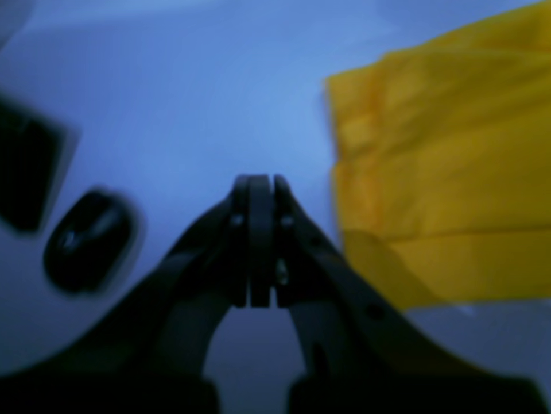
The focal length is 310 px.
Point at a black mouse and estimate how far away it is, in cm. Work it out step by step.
Pixel: (92, 233)
Endpoints: (58, 286), (118, 197)
Size in pixels = √((118 − 58)² + (286 − 197)²) = 107 px
Actual size ≈ 9.4 cm
Distance = focal length × actual size ÷ size in pixels = 310 × 9.4 ÷ 107 = 27.2 cm
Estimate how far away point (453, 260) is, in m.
0.176
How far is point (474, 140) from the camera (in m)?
0.171
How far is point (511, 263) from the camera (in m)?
0.164
